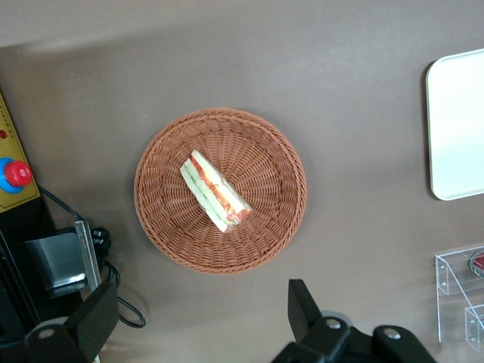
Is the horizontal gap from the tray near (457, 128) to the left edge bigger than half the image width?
yes
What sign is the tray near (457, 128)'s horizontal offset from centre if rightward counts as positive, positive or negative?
positive
